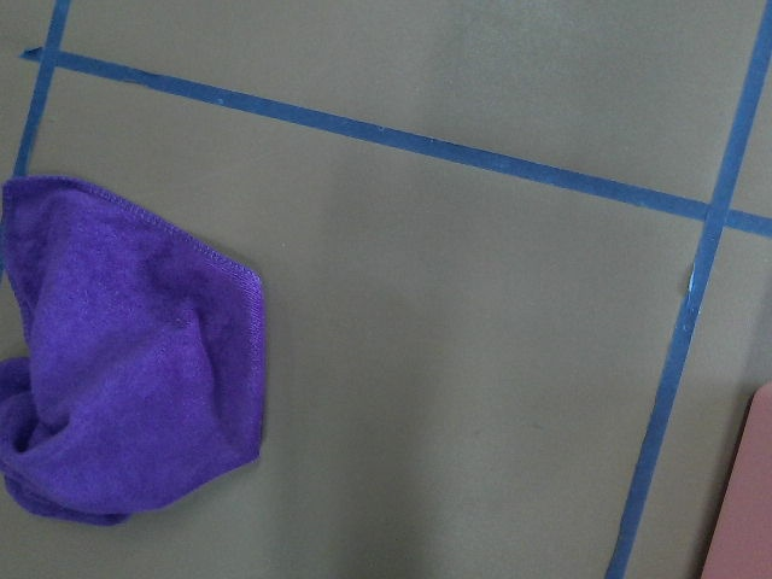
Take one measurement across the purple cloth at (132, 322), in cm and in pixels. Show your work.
Actual span ~ 17.5 cm
Endpoints: (129, 513), (135, 205)
Span in the image = sqrt((135 - 129)**2 + (513 - 205)**2) = 308 px
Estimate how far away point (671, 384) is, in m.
0.309
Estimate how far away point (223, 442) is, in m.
0.317
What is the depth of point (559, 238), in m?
0.314
